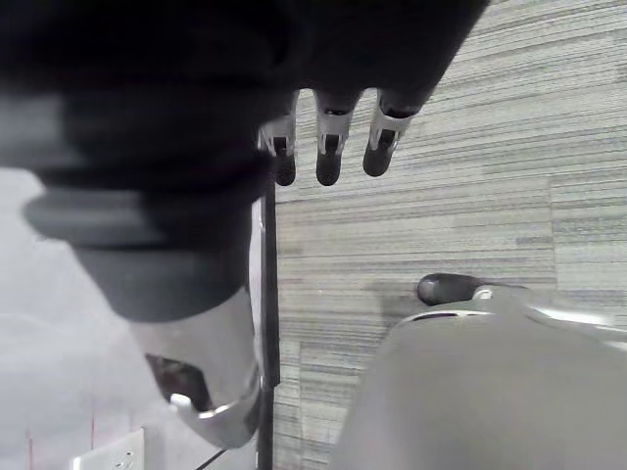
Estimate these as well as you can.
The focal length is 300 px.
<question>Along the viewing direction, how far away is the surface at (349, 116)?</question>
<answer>Roughly 12 cm</answer>
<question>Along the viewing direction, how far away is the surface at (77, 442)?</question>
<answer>Roughly 33 cm</answer>
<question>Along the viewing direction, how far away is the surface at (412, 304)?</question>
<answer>Roughly 61 cm</answer>
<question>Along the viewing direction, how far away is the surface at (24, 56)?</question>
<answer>Roughly 3 cm</answer>
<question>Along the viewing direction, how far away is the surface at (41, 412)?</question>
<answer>Roughly 30 cm</answer>
